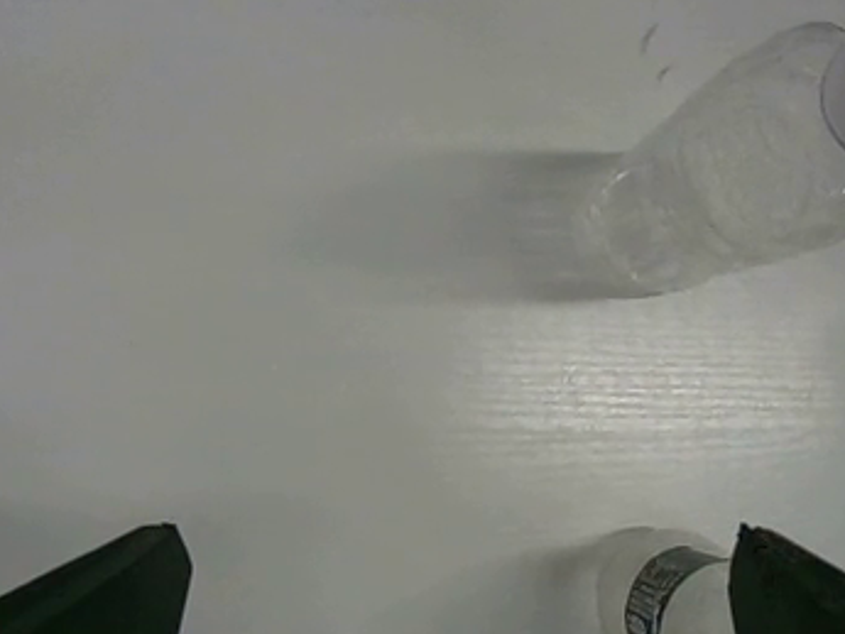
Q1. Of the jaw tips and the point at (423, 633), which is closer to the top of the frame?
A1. the jaw tips

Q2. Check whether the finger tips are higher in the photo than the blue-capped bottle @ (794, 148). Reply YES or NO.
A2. NO

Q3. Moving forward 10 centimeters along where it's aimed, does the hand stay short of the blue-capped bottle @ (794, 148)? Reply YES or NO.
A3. YES

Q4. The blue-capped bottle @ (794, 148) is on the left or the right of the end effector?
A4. right

